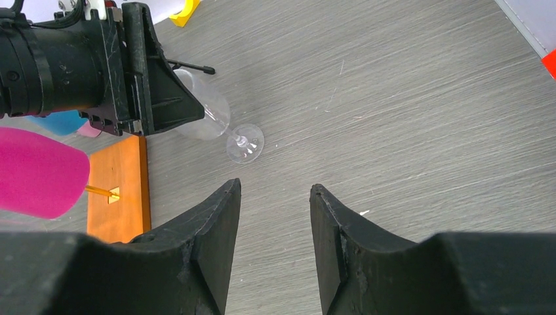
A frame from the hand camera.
Operator: Give the depth of point column 122, row 163 relative to the camera.
1. 52 cm
2. 100 cm
Robot: 1.
Operator: So how far is point column 407, row 84 from point column 431, row 210?
1. 6 cm
2. 10 cm
3. 19 cm
Robot: 3.
Operator: Point column 467, row 66 is how far from the camera?
1. 40 cm
2. 58 cm
3. 122 cm
4. 84 cm
Robot: 1.
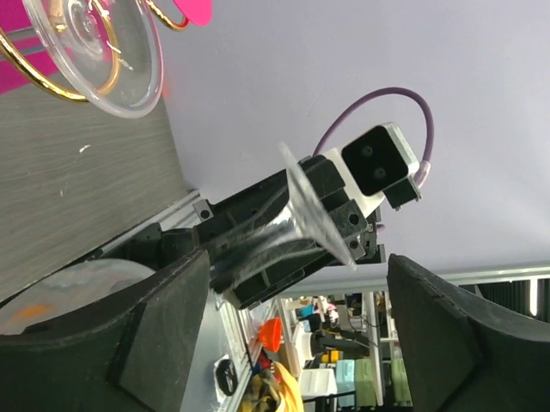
Operator: Give the depth of point column 115, row 190 relative to the camera.
1. 66 cm
2. 138 cm
Robot: 1.
Operator: So how far is point column 249, row 190 from point column 252, row 166?
1. 98 cm
2. 147 cm
3. 65 cm
4. 43 cm
Robot: 3.
Operator: Point column 79, row 351 is how far from the camera?
1. 3 cm
2. 6 cm
Robot: 2.
